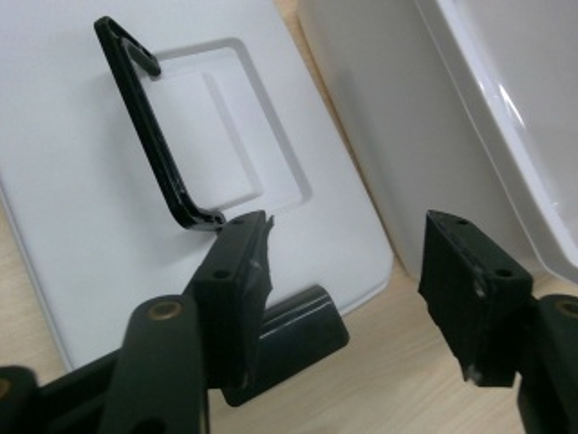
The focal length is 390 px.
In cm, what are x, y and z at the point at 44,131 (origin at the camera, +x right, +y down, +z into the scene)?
(-12.0, -4.2, 19.8)

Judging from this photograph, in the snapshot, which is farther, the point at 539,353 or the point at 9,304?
the point at 9,304

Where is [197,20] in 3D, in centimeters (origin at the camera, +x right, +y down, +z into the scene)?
(-5.4, -11.7, 23.6)

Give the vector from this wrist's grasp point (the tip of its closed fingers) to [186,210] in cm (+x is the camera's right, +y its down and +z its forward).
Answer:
(-5.9, -1.0, 5.6)

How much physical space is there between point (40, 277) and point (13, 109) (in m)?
0.085

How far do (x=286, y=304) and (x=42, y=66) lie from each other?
0.174m

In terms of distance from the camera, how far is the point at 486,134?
5.81 inches

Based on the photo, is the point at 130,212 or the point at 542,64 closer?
the point at 130,212

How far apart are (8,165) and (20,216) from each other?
2.6 centimetres

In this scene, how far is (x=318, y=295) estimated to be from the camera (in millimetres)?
200

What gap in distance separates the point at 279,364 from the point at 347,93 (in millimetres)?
161

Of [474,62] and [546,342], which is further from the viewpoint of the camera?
[474,62]

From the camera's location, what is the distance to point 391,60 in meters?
0.195

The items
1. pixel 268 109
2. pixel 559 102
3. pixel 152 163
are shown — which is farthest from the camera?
pixel 559 102

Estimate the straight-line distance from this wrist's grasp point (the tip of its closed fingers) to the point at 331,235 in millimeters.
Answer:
109

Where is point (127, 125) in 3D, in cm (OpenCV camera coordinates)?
(-8.4, -4.7, 20.8)

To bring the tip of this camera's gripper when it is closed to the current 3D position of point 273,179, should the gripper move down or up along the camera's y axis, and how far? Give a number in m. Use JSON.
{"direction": "up", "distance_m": 0.029}

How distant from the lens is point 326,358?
0.229m

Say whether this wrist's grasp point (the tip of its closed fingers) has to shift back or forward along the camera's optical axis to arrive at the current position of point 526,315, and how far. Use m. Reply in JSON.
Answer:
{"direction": "back", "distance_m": 0.043}

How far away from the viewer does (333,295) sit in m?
0.212

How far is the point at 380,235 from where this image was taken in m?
0.229

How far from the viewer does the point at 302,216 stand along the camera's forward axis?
8.65 inches

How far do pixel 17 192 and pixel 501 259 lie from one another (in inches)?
8.09

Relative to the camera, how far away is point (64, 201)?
192 millimetres

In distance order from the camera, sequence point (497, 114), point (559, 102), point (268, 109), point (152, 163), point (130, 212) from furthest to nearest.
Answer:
point (559, 102) > point (268, 109) > point (130, 212) > point (152, 163) > point (497, 114)

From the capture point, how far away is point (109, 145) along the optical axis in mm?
203

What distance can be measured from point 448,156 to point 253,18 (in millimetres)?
152
